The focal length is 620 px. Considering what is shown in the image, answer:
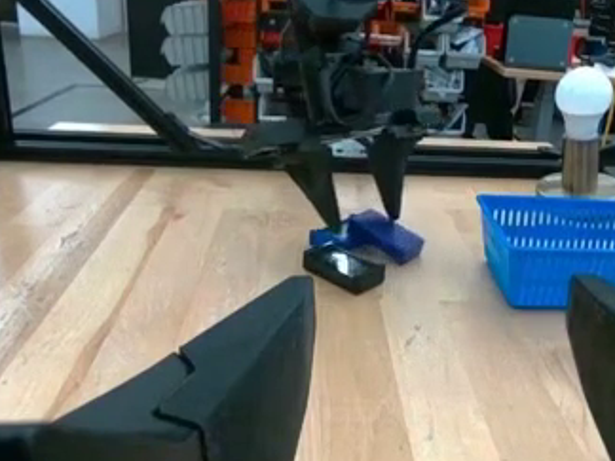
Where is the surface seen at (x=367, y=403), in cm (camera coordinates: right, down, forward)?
(3.5, 9.9, 35.8)

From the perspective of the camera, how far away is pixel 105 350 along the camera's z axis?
1.336 ft

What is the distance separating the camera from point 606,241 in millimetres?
540

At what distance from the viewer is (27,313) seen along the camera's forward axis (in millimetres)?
446

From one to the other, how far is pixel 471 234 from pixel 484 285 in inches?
4.07

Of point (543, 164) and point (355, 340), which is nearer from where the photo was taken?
point (355, 340)

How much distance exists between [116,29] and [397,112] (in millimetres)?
4889

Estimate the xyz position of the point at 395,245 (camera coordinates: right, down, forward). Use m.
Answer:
(0.077, 0.013, 0.530)

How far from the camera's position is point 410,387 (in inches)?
14.59

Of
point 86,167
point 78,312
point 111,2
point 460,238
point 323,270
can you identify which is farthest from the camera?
point 111,2

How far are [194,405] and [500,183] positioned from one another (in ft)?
2.358

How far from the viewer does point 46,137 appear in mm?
794

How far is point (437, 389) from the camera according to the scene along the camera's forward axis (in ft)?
1.205

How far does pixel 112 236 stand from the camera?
1.862 feet

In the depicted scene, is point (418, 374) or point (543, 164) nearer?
point (418, 374)

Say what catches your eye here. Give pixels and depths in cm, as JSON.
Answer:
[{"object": "table", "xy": [426, 363], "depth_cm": 39.3}]

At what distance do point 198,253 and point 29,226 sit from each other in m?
0.167

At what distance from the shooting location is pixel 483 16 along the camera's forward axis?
223.7cm
